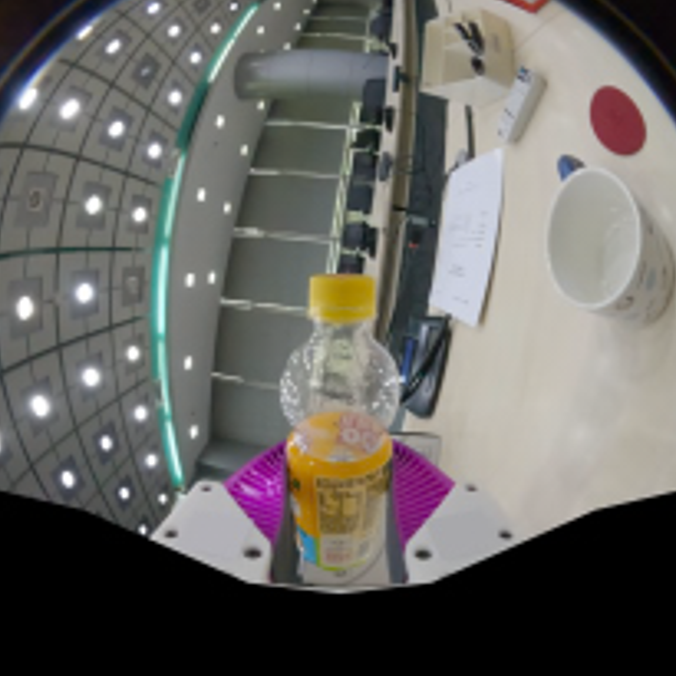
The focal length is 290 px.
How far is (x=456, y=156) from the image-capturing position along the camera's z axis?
0.49m

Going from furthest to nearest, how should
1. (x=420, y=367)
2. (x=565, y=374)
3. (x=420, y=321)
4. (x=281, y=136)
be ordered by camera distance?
(x=281, y=136)
(x=420, y=321)
(x=420, y=367)
(x=565, y=374)

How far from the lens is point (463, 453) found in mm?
390

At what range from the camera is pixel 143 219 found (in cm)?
230.2

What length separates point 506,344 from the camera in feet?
1.06

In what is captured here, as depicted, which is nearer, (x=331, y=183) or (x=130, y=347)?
(x=130, y=347)

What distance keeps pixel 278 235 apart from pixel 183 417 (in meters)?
3.66

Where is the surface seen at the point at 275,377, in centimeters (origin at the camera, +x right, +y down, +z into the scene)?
(-117.3, 74.2, 529.7)

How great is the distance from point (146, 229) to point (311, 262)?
3.24m

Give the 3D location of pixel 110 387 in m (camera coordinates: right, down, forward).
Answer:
(-2.236, 0.500, 2.127)

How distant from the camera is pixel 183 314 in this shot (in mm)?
3683

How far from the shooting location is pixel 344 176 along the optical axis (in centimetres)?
518.7

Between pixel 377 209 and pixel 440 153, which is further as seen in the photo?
pixel 377 209

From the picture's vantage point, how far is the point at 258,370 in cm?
527.5

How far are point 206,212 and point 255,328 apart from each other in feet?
7.57

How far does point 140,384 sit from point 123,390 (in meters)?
0.35

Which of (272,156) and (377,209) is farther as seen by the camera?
(272,156)

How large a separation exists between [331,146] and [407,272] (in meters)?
4.90

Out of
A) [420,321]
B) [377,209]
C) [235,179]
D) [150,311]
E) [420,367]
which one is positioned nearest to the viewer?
[420,367]

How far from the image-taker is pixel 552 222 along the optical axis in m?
0.15

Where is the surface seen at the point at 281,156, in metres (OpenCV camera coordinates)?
(-1.182, -3.781, 5.087)

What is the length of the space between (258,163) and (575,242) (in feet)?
20.86

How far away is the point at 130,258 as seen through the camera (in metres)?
2.25
